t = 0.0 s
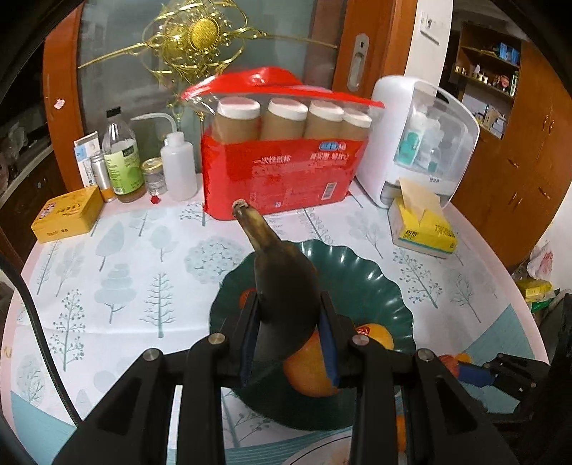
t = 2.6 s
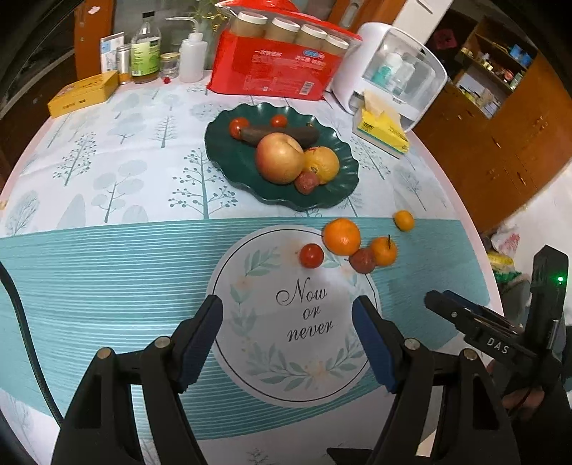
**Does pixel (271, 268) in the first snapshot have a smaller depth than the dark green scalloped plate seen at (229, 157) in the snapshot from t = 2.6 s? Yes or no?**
yes

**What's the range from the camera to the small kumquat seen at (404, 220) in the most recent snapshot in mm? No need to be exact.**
312 mm

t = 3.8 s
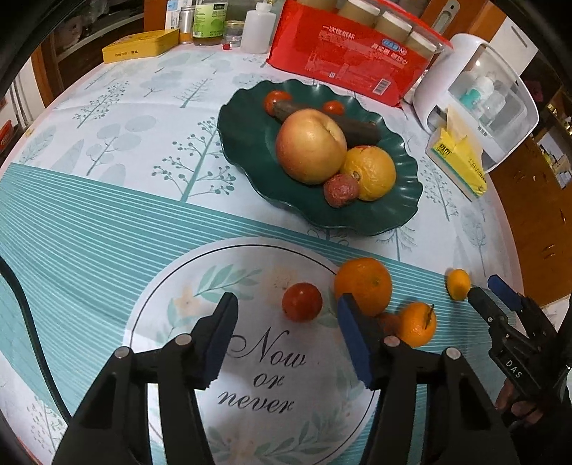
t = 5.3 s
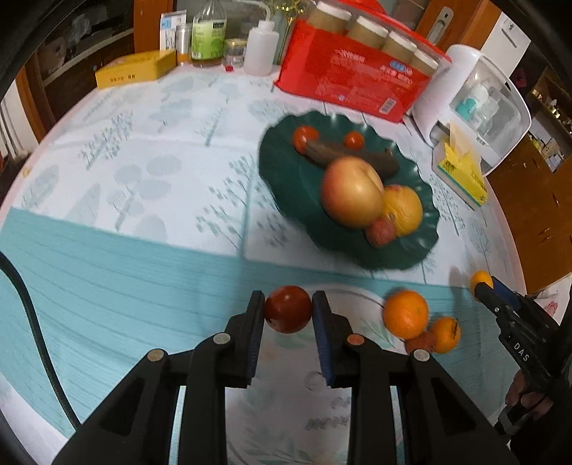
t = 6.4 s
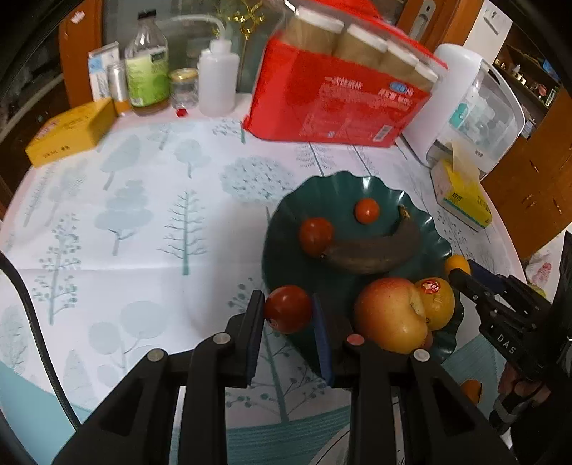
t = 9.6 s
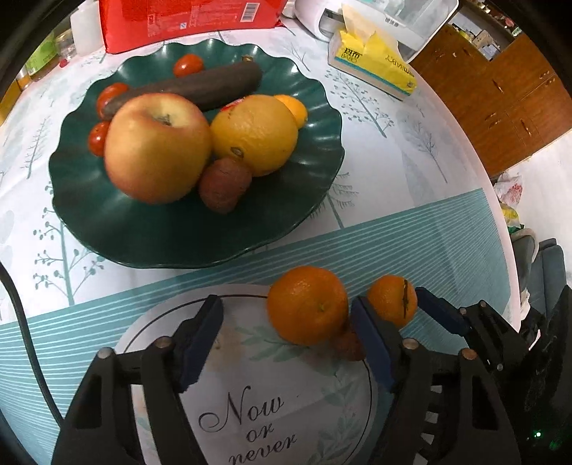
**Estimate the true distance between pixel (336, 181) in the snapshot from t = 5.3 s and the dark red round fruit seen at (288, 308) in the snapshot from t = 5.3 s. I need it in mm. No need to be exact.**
117 mm

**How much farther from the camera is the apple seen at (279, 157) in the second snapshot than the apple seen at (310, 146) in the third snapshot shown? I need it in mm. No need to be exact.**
86 mm

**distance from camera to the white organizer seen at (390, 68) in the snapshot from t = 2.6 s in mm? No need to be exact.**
416 mm

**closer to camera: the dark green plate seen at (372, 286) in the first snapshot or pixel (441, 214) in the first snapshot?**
the dark green plate seen at (372, 286) in the first snapshot

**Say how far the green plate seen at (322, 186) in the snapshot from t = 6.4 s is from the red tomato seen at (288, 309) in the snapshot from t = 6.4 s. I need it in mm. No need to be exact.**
157 mm

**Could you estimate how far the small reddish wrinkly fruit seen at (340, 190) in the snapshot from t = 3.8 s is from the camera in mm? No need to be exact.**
173 mm

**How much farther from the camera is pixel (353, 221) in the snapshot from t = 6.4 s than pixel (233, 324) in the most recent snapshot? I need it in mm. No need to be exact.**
112 mm

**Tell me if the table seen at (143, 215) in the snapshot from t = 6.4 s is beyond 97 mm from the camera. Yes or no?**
yes

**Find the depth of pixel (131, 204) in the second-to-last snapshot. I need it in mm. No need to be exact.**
194 mm

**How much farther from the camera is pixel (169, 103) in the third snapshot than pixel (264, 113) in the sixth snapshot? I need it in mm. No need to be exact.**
107 mm

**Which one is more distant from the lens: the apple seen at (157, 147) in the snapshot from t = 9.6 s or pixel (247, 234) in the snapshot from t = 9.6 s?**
pixel (247, 234) in the snapshot from t = 9.6 s

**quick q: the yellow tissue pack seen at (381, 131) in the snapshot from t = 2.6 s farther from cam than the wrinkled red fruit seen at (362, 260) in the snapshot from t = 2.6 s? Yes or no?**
yes

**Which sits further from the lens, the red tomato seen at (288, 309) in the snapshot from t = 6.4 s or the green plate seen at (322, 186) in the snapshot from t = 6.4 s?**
the green plate

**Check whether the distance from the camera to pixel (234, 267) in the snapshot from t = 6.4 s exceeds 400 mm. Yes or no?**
no

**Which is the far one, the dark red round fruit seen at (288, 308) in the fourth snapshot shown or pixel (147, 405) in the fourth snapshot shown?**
the dark red round fruit seen at (288, 308) in the fourth snapshot shown

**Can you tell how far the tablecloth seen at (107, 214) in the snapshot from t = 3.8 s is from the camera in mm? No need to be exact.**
145 mm

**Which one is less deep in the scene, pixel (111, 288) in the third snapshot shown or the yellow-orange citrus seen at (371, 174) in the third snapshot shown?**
pixel (111, 288) in the third snapshot shown

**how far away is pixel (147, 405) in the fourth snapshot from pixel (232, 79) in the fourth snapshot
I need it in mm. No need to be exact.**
470 mm

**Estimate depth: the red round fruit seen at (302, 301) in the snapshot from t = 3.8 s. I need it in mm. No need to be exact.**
137 mm

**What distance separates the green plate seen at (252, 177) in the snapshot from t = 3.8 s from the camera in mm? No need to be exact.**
164 mm

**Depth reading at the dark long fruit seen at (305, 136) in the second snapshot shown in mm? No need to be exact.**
314 mm

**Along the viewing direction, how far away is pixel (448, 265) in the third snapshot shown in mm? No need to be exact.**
217 mm

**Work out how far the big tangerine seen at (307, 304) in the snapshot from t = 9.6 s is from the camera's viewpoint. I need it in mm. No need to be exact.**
104 mm

